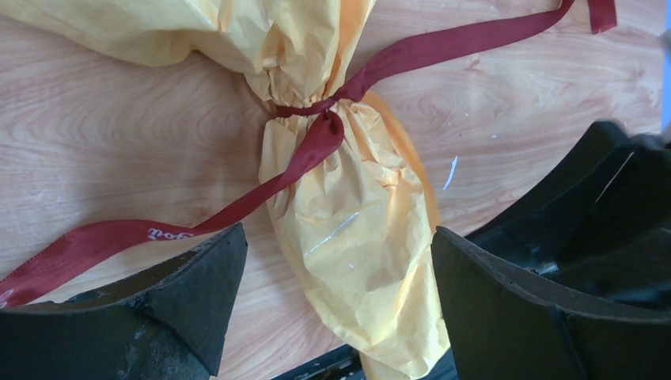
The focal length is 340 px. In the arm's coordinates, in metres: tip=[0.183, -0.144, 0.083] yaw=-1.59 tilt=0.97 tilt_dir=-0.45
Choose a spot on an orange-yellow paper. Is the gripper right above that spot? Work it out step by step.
Orange-yellow paper: pixel (355, 217)
Where the gripper would land: (312, 226)
Error right in the picture ≈ 0.021 m
Error up in the picture ≈ 0.003 m
Picture right, in the arm's axes = (cos(yaw), sin(yaw)) = (cos(-1.59), sin(-1.59)) = (-0.019, -1.000)
Picture up, in the arm's axes = (-sin(yaw), cos(yaw)) = (1.000, -0.019)
Move = error right × picture right + error up × picture up = 0.021 × (-0.019, -1.000) + 0.003 × (1.000, -0.019) = (0.003, -0.021) m
Target = tip + move = (0.183, -0.144) + (0.003, -0.021) = (0.186, -0.165) m
Distance to move = √(0.003² + (-0.021)²) = 0.021 m
Lined up (within 0.02 m)? 0.021 ≥ 0.02, so no
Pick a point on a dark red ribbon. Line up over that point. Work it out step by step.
Dark red ribbon: pixel (94, 241)
Where the gripper would land: (312, 226)
Error right in the picture ≈ -0.093 m
Error up in the picture ≈ -0.009 m
Picture right, in the arm's axes = (cos(yaw), sin(yaw)) = (cos(-1.59), sin(-1.59)) = (-0.019, -1.000)
Picture up, in the arm's axes = (-sin(yaw), cos(yaw)) = (1.000, -0.019)
Move = error right × picture right + error up × picture up = -0.093 × (-0.019, -1.000) + (-0.009) × (1.000, -0.019) = (-0.007, 0.093) m
Target = tip + move = (0.183, -0.144) + (-0.007, 0.093) = (0.176, -0.051) m
Distance to move = √((-0.007)² + 0.093²) = 0.093 m
Already lined up (within 0.02 m)? 0.093 ≥ 0.02, so no
